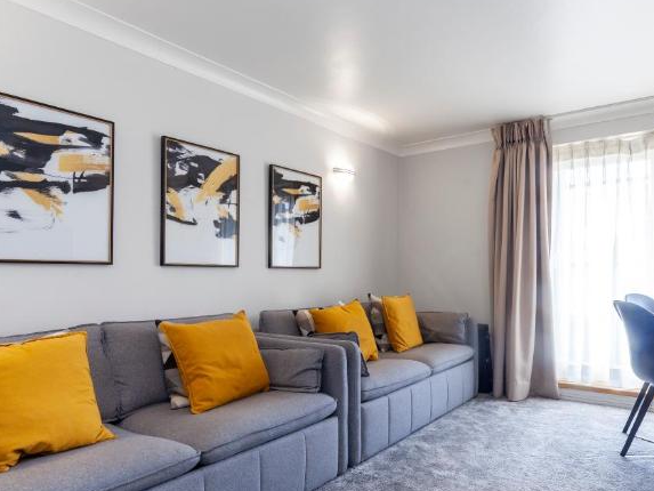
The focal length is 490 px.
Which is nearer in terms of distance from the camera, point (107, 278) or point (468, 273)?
point (107, 278)

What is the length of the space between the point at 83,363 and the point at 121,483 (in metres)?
0.58

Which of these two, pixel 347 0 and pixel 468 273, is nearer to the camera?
pixel 347 0

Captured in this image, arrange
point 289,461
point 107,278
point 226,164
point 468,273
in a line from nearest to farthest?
1. point 289,461
2. point 107,278
3. point 226,164
4. point 468,273

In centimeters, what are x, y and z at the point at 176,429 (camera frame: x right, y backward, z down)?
(-63, -216, 80)

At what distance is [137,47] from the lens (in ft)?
9.92

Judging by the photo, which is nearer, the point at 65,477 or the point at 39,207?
the point at 65,477

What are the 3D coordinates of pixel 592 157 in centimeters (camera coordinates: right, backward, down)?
(237, -415, -78)

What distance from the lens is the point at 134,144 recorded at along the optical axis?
299cm

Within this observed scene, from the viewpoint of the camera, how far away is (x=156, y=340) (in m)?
2.68

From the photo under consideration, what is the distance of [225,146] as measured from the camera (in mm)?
3507

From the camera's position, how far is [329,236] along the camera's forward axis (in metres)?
4.38

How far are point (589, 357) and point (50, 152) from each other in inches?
166

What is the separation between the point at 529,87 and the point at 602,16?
1.05 m

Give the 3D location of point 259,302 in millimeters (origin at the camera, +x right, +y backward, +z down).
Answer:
(-477, -3706, 426)

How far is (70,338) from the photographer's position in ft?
7.04

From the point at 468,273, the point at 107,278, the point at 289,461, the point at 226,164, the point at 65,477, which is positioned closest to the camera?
the point at 65,477

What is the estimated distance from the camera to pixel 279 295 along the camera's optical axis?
387 centimetres

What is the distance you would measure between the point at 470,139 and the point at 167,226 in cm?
310

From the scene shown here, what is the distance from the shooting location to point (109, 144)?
2.84 metres

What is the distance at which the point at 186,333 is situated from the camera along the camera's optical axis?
2558 millimetres

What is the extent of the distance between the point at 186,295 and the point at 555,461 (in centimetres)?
249

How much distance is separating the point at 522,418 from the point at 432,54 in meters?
2.74
